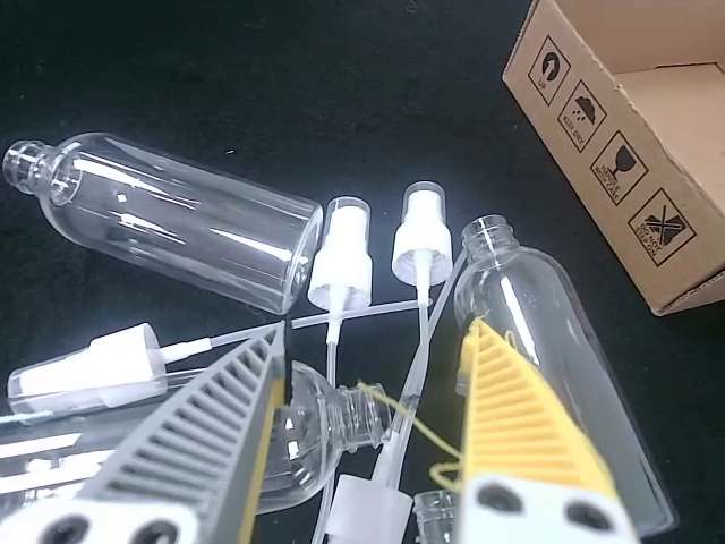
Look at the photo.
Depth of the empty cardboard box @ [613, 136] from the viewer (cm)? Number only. 21.8
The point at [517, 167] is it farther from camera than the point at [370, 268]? yes
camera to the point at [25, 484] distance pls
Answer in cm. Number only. 14.2
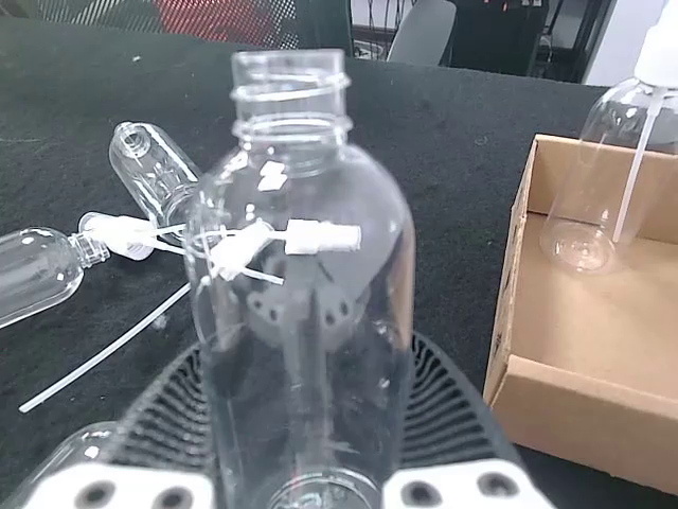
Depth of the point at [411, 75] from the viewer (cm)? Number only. 45.3
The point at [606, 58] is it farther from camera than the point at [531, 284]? yes
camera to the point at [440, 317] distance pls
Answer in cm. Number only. 25.8
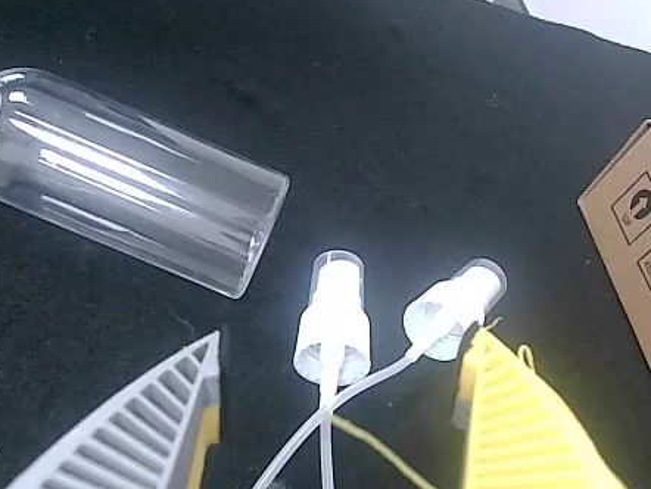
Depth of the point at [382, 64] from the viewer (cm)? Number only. 35.7
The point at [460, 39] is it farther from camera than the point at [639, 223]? yes
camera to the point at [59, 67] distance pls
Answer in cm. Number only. 27.2
